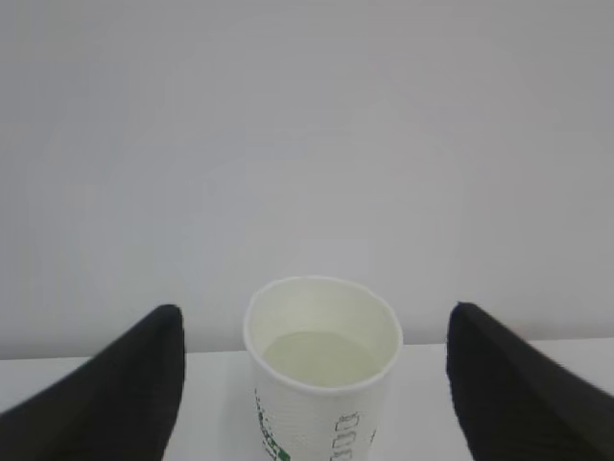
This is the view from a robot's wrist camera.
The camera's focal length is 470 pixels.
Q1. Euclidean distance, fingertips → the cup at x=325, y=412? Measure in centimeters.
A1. approximately 11.0 centimetres

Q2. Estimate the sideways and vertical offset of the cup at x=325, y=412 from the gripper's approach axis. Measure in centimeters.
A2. right by 0.6 centimetres / down by 8.7 centimetres

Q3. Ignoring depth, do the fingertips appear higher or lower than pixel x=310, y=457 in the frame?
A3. higher

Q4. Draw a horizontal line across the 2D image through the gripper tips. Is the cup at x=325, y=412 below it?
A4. yes

